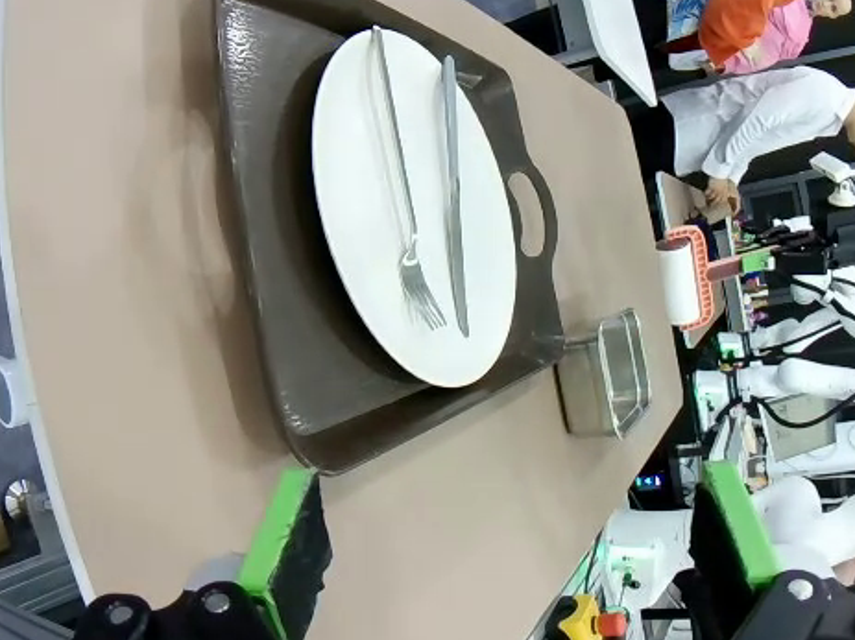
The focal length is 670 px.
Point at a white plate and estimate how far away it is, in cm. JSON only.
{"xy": [357, 183], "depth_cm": 39.9}
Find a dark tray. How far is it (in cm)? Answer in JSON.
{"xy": [348, 404], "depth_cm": 37.7}
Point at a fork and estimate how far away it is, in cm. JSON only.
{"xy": [418, 294], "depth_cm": 44.6}
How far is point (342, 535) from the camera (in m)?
0.36
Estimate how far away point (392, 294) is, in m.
0.42
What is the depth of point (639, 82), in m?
1.62
